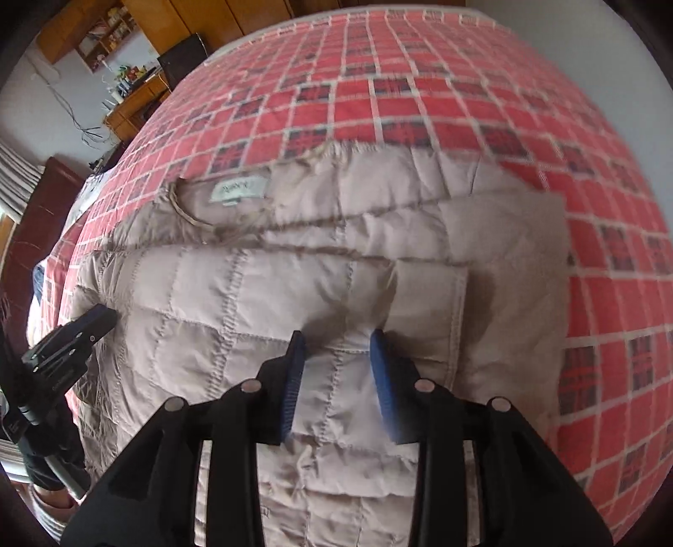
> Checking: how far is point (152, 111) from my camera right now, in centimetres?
126.8 centimetres
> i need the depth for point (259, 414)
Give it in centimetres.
6.8 centimetres
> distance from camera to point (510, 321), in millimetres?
101 millimetres
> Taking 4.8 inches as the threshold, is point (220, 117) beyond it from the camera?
yes
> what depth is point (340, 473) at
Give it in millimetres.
104 millimetres
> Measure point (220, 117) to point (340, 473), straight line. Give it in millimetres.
429 millimetres
